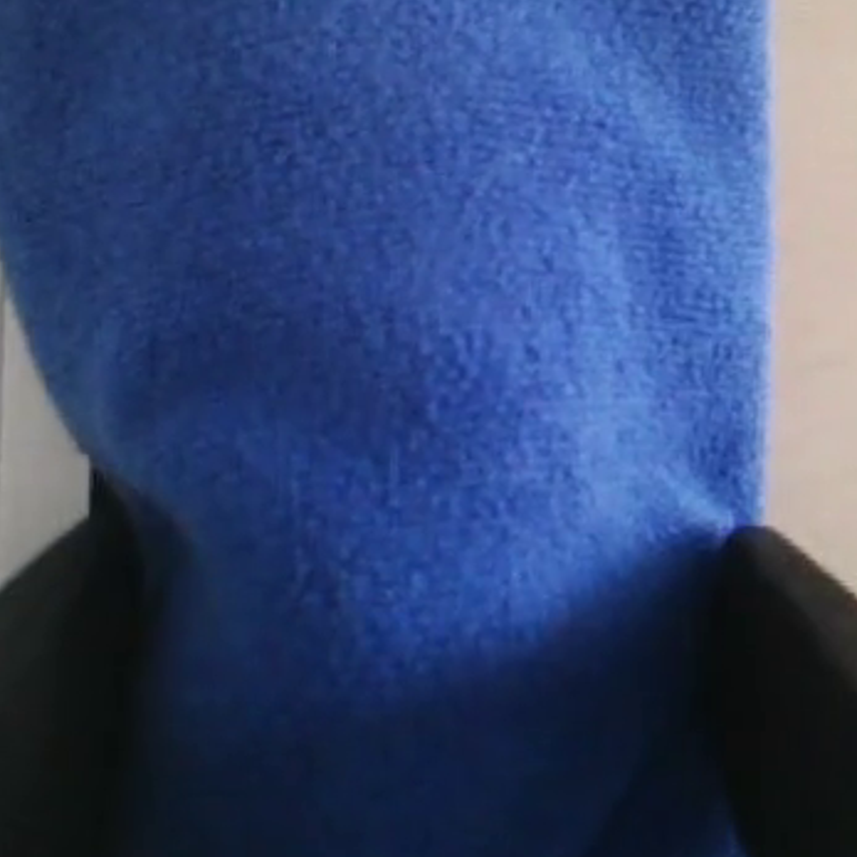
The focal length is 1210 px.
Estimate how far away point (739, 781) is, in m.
0.111
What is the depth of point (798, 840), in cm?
9.7
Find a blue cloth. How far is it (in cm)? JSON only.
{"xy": [374, 164], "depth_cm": 10.6}
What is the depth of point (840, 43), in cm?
16.5
